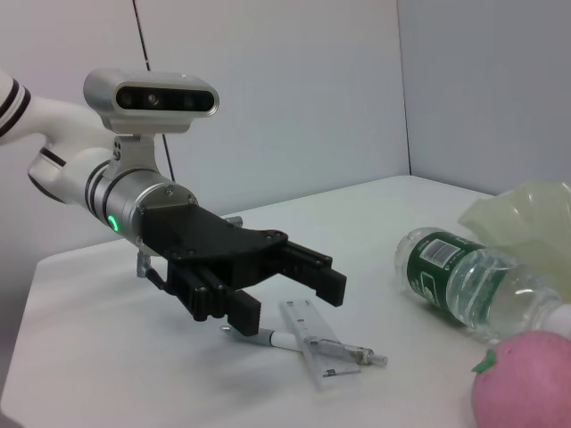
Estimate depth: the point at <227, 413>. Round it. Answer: 14in
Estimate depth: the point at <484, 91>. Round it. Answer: 29in
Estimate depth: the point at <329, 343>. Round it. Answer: 16in
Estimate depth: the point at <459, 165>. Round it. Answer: 32in
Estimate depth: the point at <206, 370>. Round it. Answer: 16in
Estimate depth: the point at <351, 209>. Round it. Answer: 31in
